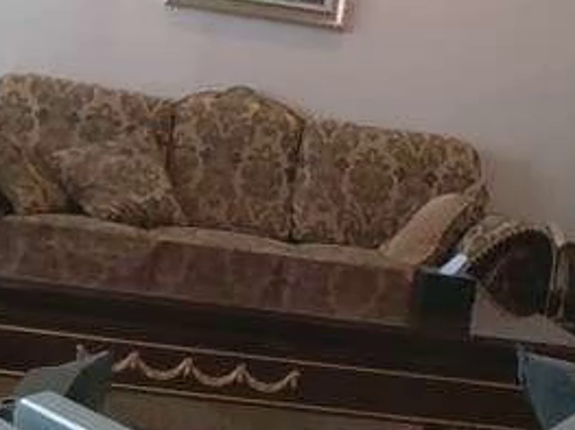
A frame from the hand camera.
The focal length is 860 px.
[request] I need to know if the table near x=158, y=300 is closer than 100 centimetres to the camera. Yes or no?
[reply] no
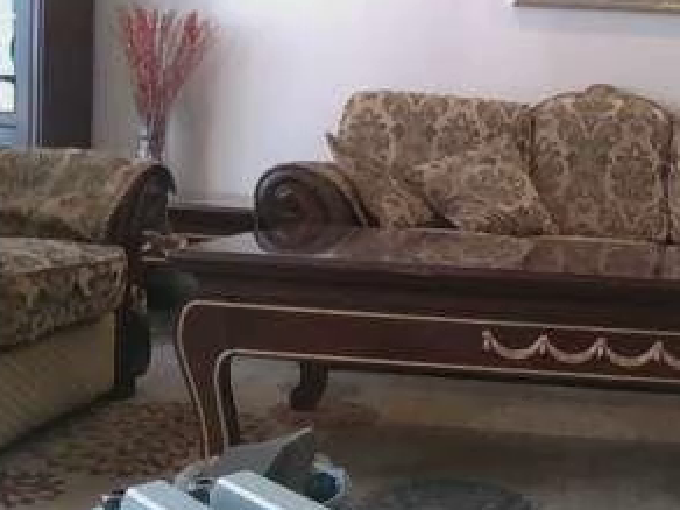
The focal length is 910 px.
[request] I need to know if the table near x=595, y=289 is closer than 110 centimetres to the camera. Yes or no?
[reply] no
